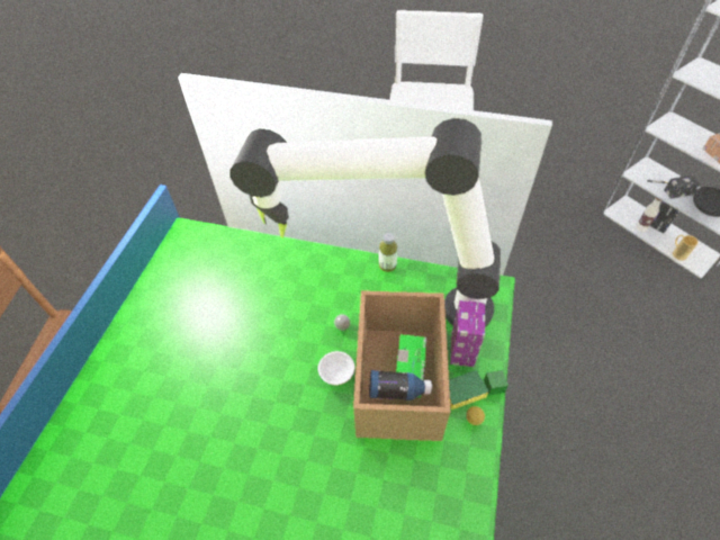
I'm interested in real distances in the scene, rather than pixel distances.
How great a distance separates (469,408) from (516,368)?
116.8 cm

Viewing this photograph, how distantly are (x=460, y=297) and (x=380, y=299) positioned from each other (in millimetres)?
218

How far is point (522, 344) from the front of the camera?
2.357m

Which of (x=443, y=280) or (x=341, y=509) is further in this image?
(x=443, y=280)

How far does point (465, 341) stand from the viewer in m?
1.218

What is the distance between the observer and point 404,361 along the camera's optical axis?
1.239 m

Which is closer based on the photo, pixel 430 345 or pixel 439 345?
pixel 439 345

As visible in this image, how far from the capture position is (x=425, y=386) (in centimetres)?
116.3

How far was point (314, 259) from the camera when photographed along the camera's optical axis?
1538 millimetres

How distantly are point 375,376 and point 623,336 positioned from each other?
1.701 m

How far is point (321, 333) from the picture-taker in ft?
4.531

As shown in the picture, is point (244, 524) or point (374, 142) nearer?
point (374, 142)

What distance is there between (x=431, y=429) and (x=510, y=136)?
82.5 cm

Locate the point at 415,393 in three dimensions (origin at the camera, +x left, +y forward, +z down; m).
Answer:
(-0.125, 1.149, 0.275)

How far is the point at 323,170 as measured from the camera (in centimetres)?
105.5

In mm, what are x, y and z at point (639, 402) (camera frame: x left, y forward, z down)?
(-1184, 2177, 560)

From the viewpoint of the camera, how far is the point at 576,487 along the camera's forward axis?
1.974m
